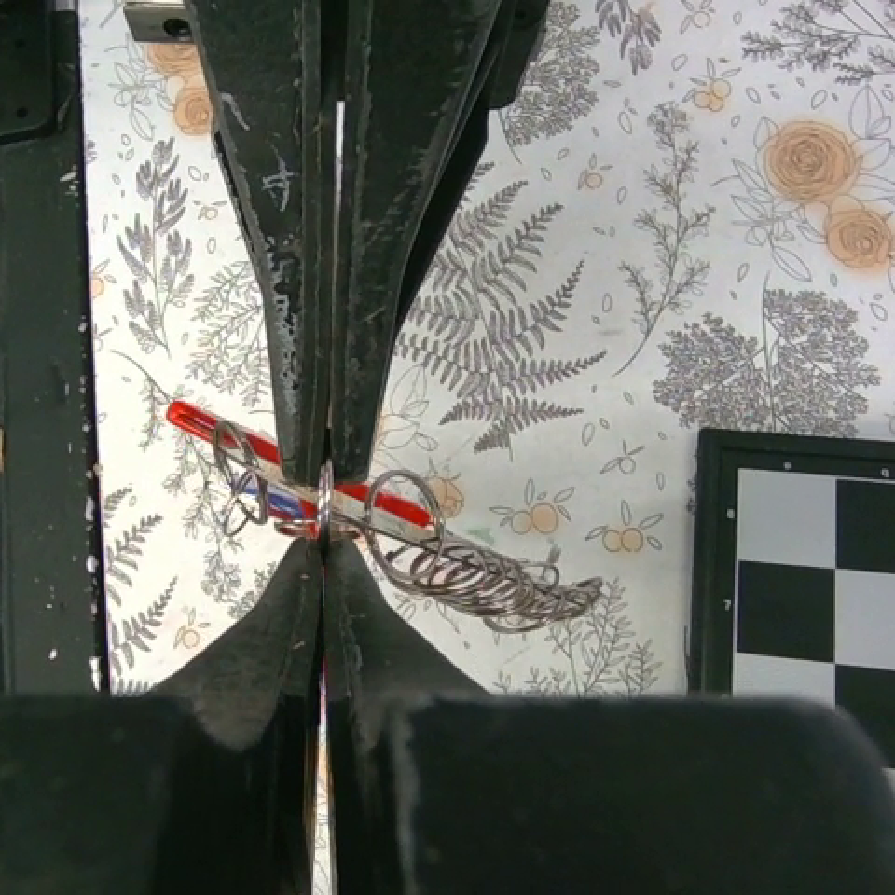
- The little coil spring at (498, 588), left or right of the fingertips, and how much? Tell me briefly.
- I'd say 2.8 inches to the right.
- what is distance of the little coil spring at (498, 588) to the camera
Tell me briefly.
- 13.3 inches, roughly.
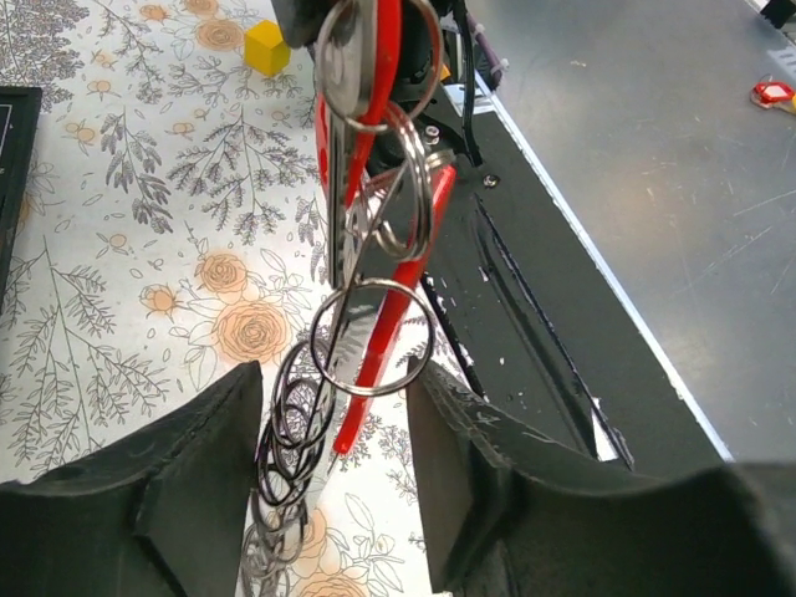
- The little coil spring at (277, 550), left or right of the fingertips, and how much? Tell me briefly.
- I'd say 1.1 inches to the left.
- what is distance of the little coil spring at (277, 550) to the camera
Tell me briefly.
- 9.7 inches, roughly.
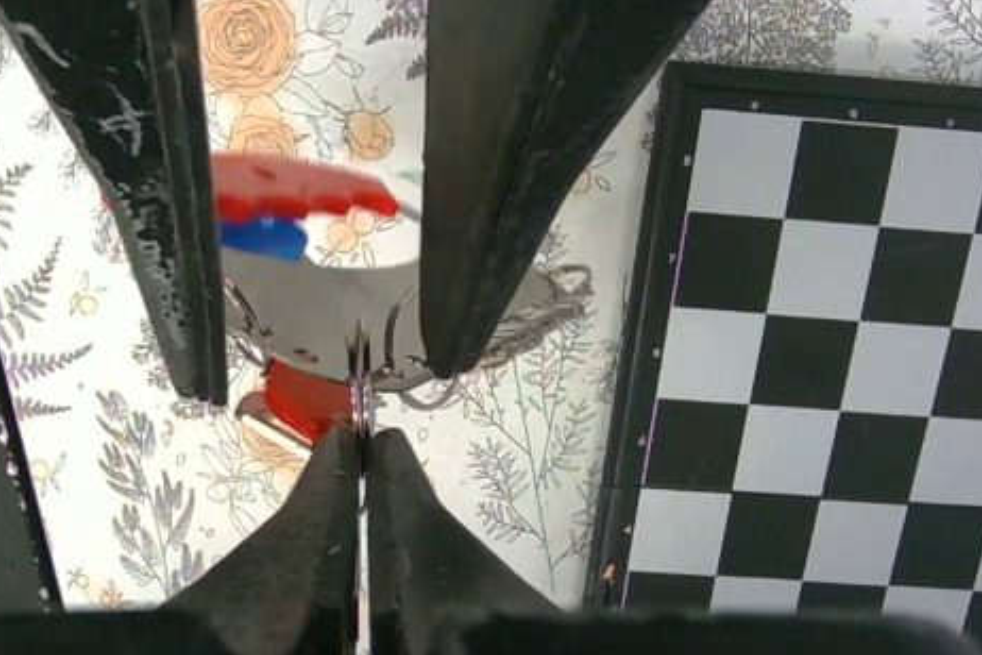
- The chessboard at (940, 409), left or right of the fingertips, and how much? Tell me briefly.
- I'd say 8.6 inches to the right.
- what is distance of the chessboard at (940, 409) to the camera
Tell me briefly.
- 13.7 inches, roughly.
